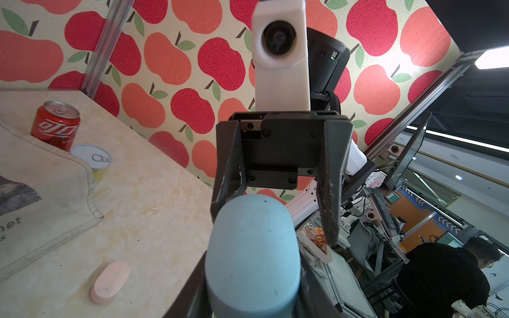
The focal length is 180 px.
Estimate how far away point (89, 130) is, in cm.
54.3
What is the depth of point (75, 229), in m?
0.34
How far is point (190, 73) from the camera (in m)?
0.68
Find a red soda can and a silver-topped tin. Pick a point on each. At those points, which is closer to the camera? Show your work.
Red soda can: at (56, 125), depth ≈ 36.4 cm
Silver-topped tin: at (92, 159), depth ≈ 40.4 cm
Depths: 36.4 < 40.4
Answer: red soda can
